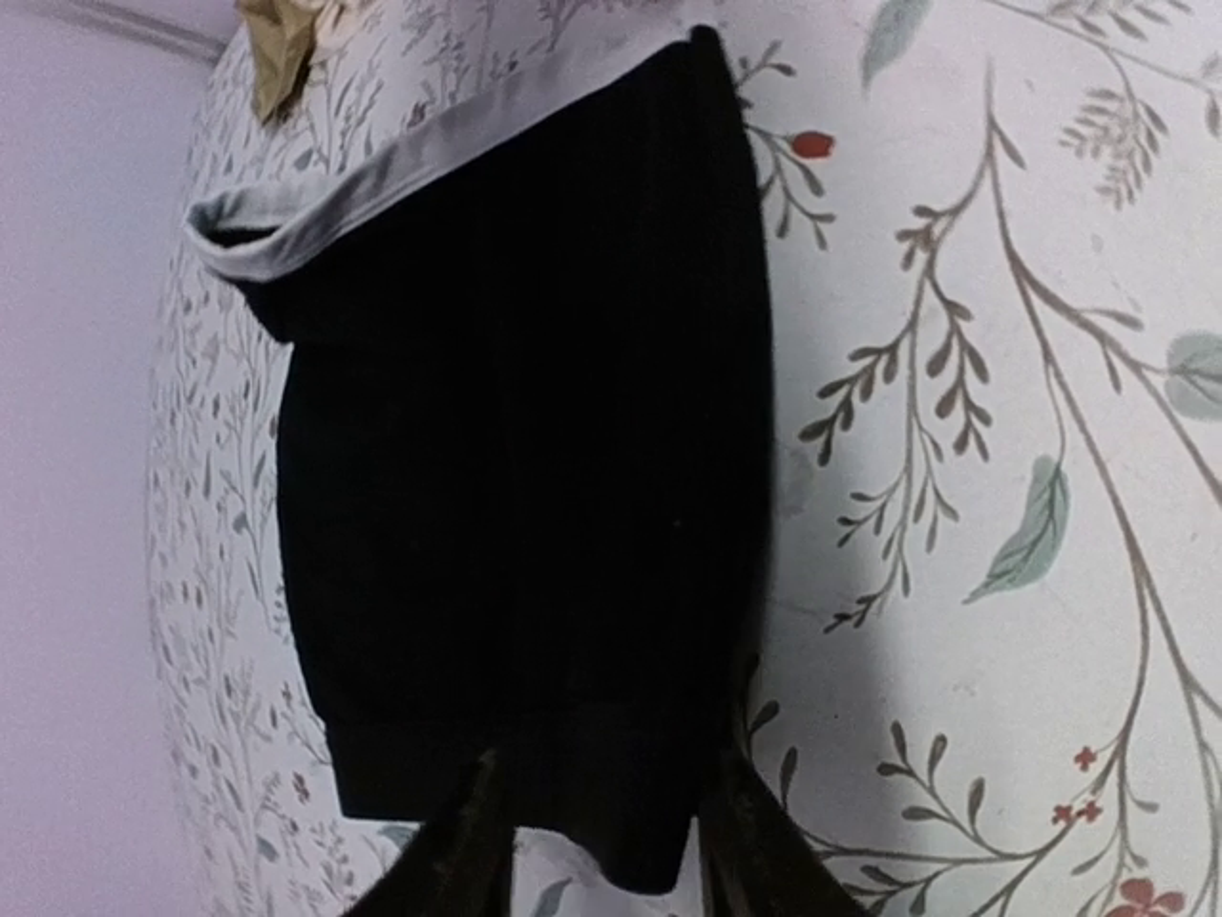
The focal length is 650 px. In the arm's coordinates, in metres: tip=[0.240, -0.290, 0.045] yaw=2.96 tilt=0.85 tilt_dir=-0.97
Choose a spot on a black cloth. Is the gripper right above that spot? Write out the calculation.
Black cloth: pixel (524, 447)
Where the gripper would land: (707, 731)
Offset right in the picture ≈ -0.046 m
Offset up in the picture ≈ 0.059 m
Picture right, in the arm's axes = (cos(yaw), sin(yaw)) = (cos(2.96), sin(2.96)) = (-0.984, 0.181)
Picture up, in the arm's axes = (-sin(yaw), cos(yaw)) = (-0.181, -0.984)
Move = offset right * picture right + offset up * picture up = -0.046 * (-0.984, 0.181) + 0.059 * (-0.181, -0.984) = (0.035, -0.066) m
Goal = tip + move = (0.240, -0.290) + (0.035, -0.066) = (0.275, -0.356) m
Length of the move = sqrt(0.035^2 + (-0.066)^2) = 0.075 m
Lined up (within 0.02 m)? 0.075 >= 0.02, so no
